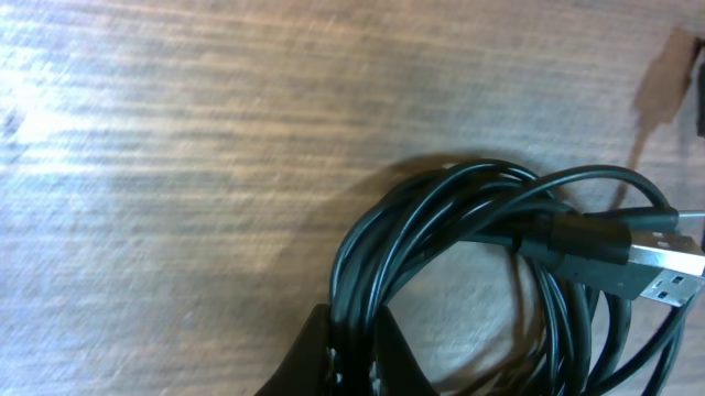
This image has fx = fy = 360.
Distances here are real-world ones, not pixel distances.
The segment joining the spot at pixel (86, 255) and the spot at pixel (331, 235) has a length of 61 mm.
Between the spot at pixel (680, 122) and the spot at pixel (336, 108), the one that comes first in depth is the spot at pixel (336, 108).
Judging by eye, the spot at pixel (86, 255) is 87 mm from the camera.
From the spot at pixel (680, 122) to the spot at pixel (454, 306) it is 103 mm.
The spot at pixel (454, 306) appears at a camera distance of 115 mm.
The segment joining the spot at pixel (277, 318) and the spot at pixel (617, 323) has a length of 109 mm.
The camera sees the spot at pixel (617, 323) at a depth of 115 mm.
